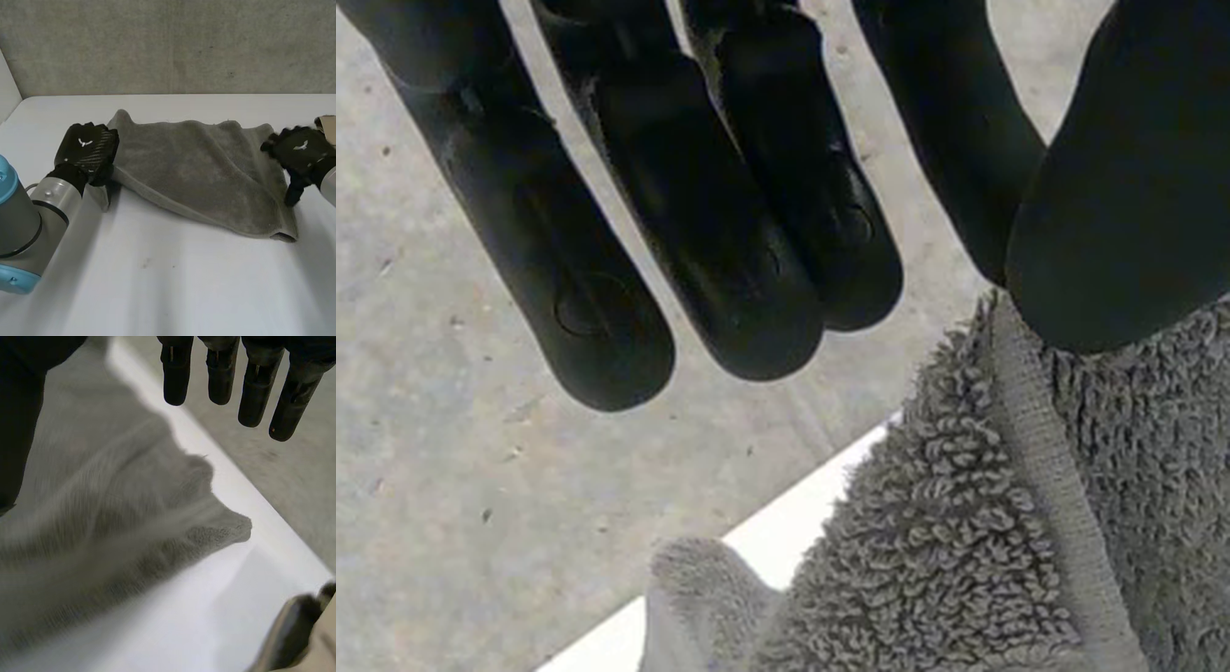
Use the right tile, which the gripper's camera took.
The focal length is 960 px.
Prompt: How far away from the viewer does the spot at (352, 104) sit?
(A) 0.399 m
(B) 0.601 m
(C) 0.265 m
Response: (B) 0.601 m

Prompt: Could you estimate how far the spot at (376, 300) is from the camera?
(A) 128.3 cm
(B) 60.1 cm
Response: (B) 60.1 cm

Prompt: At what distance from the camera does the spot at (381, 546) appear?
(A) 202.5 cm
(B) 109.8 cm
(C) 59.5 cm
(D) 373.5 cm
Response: (C) 59.5 cm

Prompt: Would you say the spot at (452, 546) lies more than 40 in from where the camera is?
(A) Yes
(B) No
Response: (B) No

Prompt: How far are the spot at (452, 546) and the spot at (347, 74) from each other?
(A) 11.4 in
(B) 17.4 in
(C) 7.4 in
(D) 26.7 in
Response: (A) 11.4 in

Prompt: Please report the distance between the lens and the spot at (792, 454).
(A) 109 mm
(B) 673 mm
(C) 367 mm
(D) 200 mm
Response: (B) 673 mm

